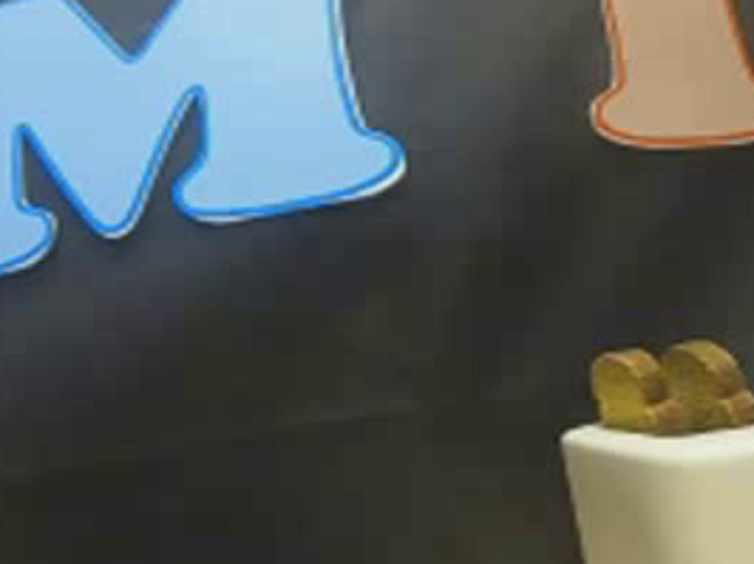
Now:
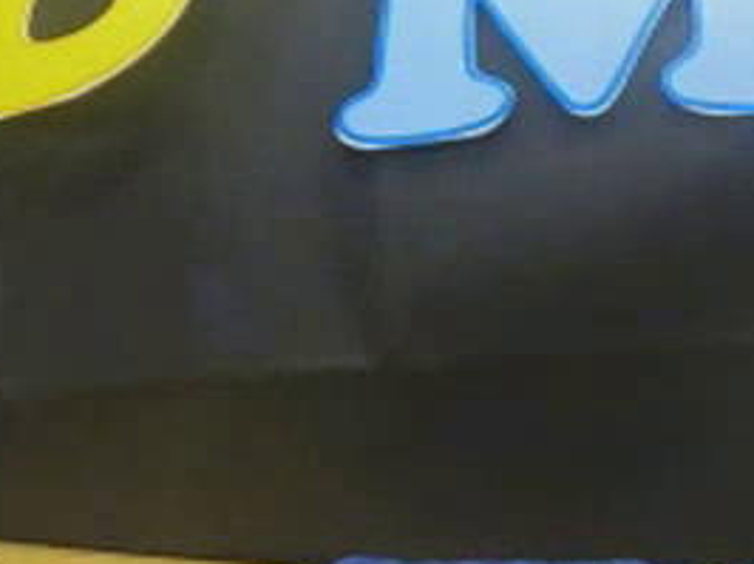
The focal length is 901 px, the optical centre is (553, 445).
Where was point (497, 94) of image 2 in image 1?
[42, 224]
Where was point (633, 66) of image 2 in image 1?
[151, 184]
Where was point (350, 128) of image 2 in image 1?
out of view
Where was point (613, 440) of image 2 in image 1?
[181, 526]
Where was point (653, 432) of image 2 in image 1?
[212, 514]
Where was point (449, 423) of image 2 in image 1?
[44, 526]
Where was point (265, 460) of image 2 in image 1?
out of view
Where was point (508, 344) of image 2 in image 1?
[78, 450]
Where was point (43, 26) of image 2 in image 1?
out of view
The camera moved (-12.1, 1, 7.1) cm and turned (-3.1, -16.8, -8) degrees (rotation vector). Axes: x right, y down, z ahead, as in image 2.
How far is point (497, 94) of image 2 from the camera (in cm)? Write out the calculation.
In image 1: (42, 224)
Lens distortion: too large to triangulate
Depth by eye ≈ 54.2 cm
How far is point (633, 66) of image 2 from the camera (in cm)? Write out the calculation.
In image 1: (151, 184)
Lens distortion: too large to triangulate
Depth by eye ≈ 52.2 cm
